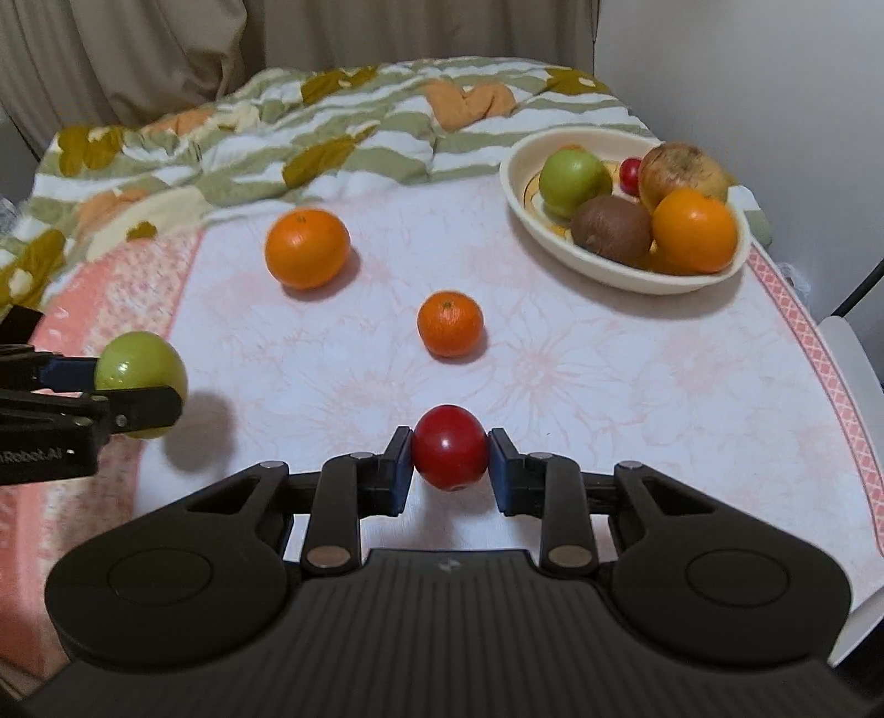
width (the small mandarin) - 1.4 inches
the cream oval bowl observed depth - 8.9 inches
nearer of the green apple and the striped flowered quilt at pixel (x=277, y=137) - the green apple
depth to the brownish fruit at pixel (x=682, y=169) - 9.5 inches
sensor-to-white floral cloth distance - 8.6 inches
